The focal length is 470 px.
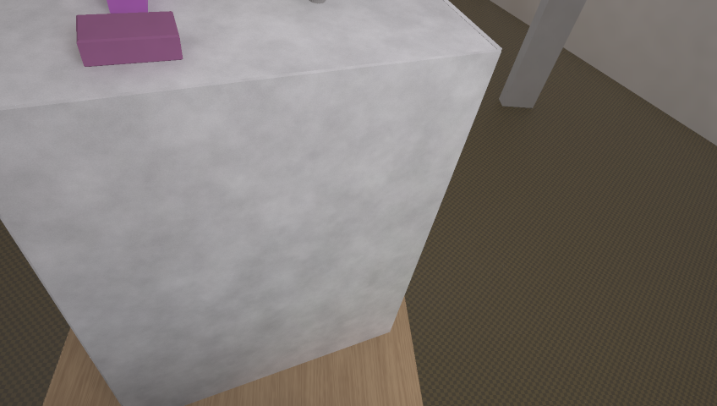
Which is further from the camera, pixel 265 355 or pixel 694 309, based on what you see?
pixel 694 309

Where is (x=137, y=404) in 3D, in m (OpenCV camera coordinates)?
(-0.325, 0.297, 0.688)

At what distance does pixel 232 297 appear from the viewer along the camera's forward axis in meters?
0.587

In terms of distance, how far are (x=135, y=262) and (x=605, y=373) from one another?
202.5 cm

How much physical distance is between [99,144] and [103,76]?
51mm

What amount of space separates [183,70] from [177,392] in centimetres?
54.2

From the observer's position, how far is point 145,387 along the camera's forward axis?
661 mm

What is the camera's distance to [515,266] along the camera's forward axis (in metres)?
2.250

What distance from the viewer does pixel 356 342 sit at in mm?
867

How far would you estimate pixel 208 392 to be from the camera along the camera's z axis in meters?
0.757

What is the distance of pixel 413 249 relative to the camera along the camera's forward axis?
0.693 metres

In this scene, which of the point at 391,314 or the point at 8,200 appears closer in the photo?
the point at 8,200

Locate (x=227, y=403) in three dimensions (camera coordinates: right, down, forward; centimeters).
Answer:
(-21.5, 32.9, 76.9)

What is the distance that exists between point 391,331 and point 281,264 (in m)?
0.395

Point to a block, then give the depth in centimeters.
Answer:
(128, 38), 35.0 centimeters

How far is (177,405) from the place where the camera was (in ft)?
2.446

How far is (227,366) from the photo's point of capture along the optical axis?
0.719m

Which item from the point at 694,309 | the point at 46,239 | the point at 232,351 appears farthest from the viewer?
the point at 694,309
